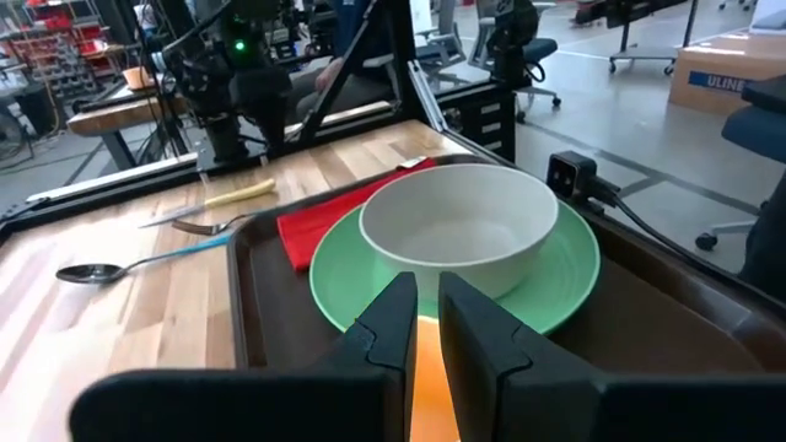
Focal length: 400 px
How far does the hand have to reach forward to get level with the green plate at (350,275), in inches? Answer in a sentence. The green plate at (350,275) lies ahead of the gripper tips, along the gripper axis, by 10.0 inches.
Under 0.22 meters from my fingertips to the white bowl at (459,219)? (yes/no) no
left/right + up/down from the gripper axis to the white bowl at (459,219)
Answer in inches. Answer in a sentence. The alignment correction needed for the white bowl at (459,219) in gripper coordinates is 2.3 inches to the right and 3.5 inches down.
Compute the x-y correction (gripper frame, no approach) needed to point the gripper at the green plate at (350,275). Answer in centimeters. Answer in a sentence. The sideways and vertical offset from the gripper's axis to the green plate at (350,275) is 5.5 centimeters to the left and 12.5 centimeters down.
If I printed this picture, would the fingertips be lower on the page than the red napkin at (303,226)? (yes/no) Yes.
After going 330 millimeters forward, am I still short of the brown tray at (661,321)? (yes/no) no
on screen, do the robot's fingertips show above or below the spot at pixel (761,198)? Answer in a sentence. The robot's fingertips appear below the spot at pixel (761,198) in the 2D image.
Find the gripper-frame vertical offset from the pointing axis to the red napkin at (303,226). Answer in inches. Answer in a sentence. The up/down move of the end effector in its own frame that lines it up with the red napkin at (303,226) is 4.6 inches down.
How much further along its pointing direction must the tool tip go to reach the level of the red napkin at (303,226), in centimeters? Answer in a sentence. In the gripper's forward direction, the gap from the tips to the red napkin at (303,226) measures 37.2 centimeters.
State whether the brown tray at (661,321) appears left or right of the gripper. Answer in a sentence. Measured against the claw, the brown tray at (661,321) lies right.
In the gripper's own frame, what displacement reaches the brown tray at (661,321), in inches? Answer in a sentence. The TCP reaches the brown tray at (661,321) after a tool-frame translation of 7.6 inches to the right, 4.7 inches down and 6.5 inches forward.
